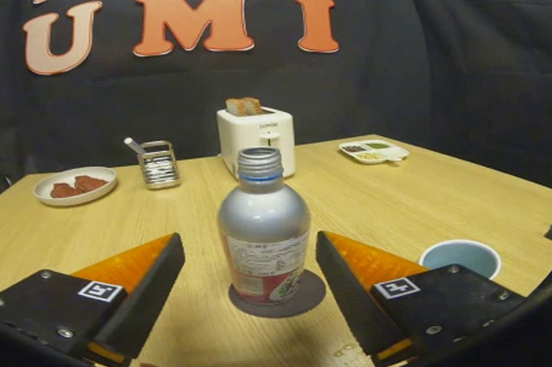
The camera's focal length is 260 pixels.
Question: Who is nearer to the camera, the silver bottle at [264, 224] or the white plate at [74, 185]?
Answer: silver bottle

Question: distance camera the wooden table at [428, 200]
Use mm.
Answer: 325

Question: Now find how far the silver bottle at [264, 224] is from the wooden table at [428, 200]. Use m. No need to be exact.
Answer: 0.33

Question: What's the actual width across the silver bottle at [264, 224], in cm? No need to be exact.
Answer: 6

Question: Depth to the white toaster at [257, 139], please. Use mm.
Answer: 465

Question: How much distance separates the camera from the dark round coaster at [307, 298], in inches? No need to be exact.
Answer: 7

